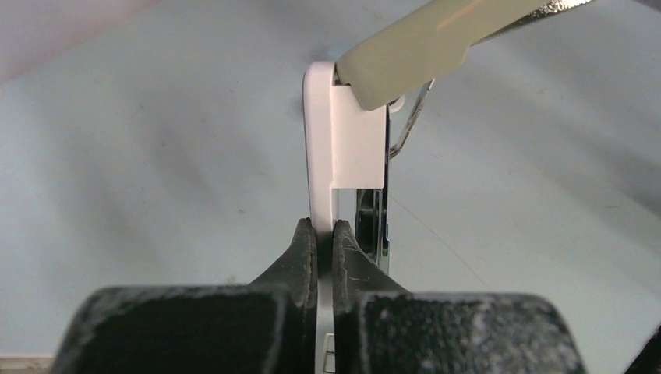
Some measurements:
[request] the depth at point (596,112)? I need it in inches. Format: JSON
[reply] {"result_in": 14.4}
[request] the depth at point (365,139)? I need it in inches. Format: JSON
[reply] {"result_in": 4.6}
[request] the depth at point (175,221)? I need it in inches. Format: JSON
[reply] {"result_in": 13.6}
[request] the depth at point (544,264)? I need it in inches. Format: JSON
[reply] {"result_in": 11.8}
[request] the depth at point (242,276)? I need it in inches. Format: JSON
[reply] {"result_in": 12.4}
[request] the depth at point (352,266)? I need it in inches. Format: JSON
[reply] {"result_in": 3.6}
